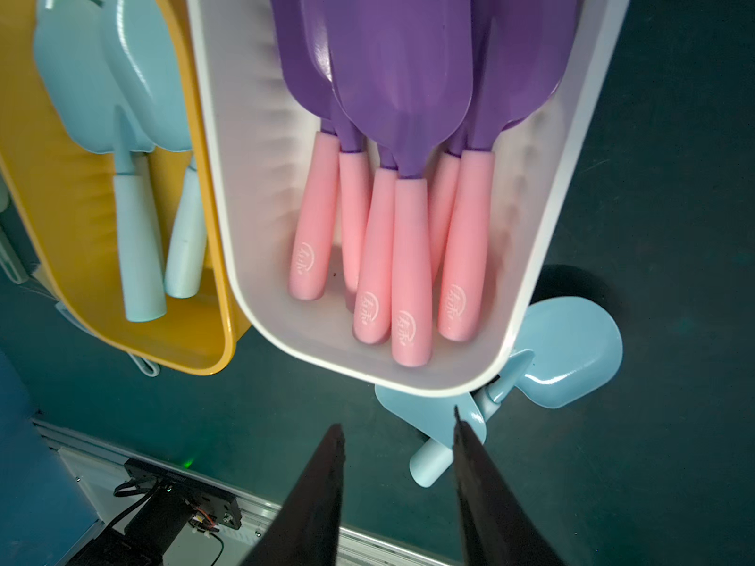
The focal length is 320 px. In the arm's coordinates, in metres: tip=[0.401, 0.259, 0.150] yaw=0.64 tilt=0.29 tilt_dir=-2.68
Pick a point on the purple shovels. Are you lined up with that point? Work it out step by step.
Purple shovels: pixel (405, 88)
Spot straight below the gripper: (443, 290)
Error right in the picture ≈ -0.024 m
Error up in the picture ≈ 0.097 m
Picture right, in the arm's axes = (cos(yaw), sin(yaw)) = (cos(0.64), sin(0.64)) = (0.802, 0.597)
Picture up, in the arm's axes = (-sin(yaw), cos(yaw)) = (-0.597, 0.802)
Move = error right × picture right + error up × picture up = -0.024 × (0.802, 0.597) + 0.097 × (-0.597, 0.802) = (-0.077, 0.063) m
Target = tip + move = (0.401, 0.259) + (-0.077, 0.063) = (0.324, 0.322) m
Length of the move = √((-0.077)² + 0.063²) = 0.099 m
Lined up (within 0.02 m)? 0.099 ≥ 0.02, so no
